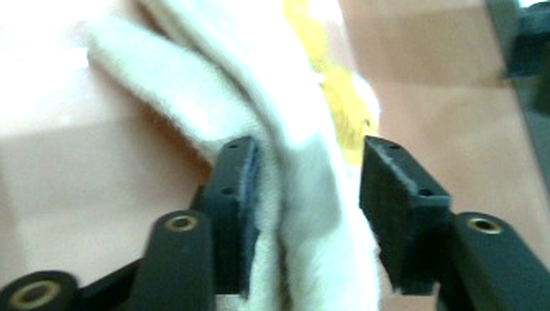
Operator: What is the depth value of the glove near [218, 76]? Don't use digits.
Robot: Ten centimetres.
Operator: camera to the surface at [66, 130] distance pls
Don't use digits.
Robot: Fourteen centimetres.
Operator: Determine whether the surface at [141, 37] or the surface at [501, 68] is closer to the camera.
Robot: The surface at [141, 37].
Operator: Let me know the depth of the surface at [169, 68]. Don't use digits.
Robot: Ten centimetres.
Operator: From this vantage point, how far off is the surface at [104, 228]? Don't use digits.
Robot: Fourteen centimetres.
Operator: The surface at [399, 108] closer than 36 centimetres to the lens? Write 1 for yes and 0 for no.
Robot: 1
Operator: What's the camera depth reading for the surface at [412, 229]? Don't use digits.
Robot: Seven centimetres.
